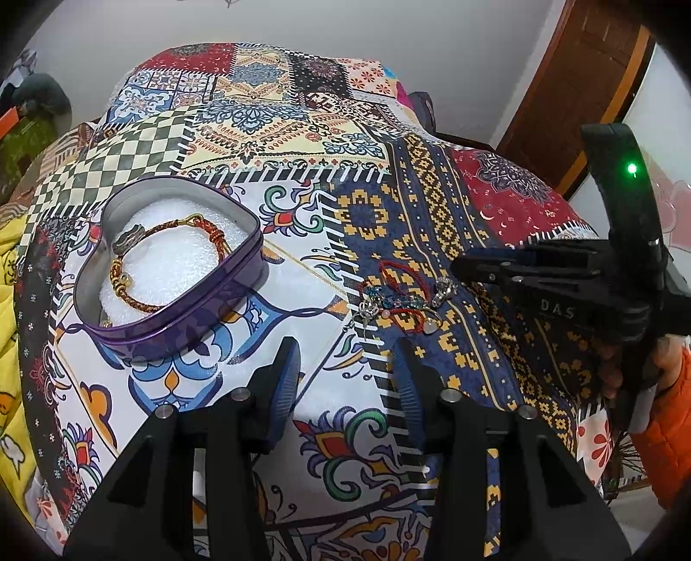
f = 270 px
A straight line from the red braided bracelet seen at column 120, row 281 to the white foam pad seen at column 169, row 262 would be 0.027 m long.
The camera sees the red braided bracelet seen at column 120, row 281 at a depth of 0.090 m.
